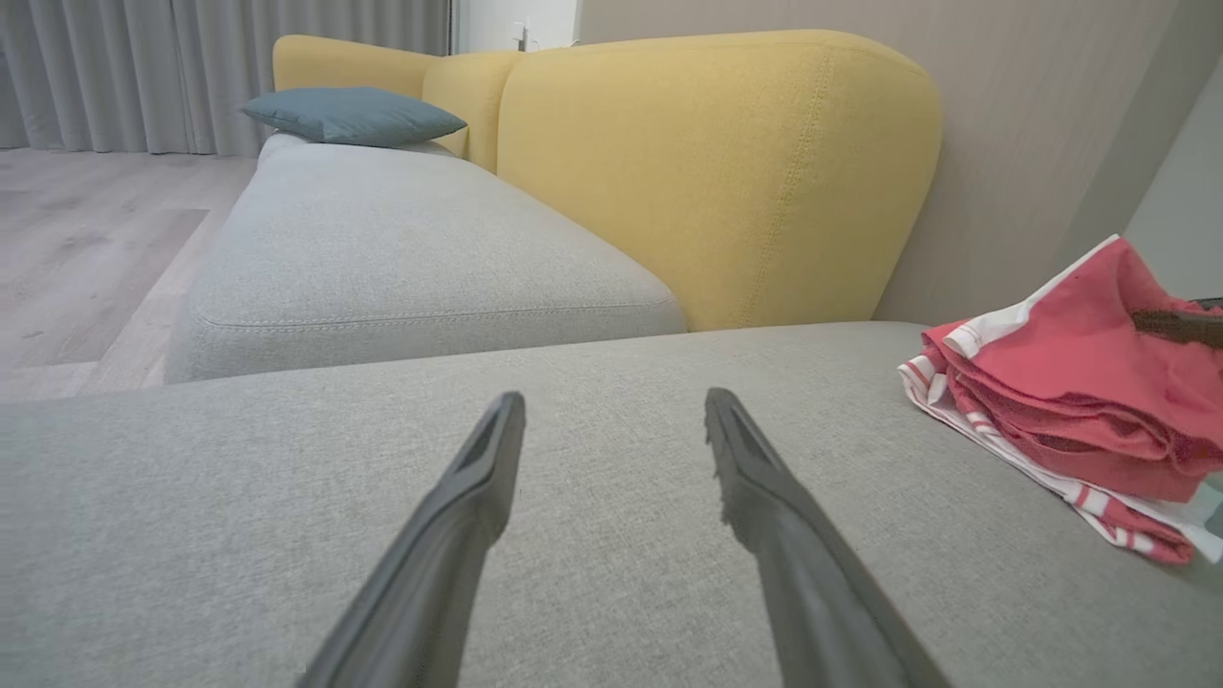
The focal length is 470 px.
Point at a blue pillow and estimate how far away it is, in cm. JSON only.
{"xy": [363, 116], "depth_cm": 128.6}
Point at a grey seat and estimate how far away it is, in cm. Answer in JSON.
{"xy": [214, 495], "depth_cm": 17.7}
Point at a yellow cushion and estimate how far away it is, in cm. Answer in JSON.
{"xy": [732, 151], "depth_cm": 58.7}
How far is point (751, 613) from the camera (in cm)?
16.3
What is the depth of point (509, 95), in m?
1.270
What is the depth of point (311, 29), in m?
2.636
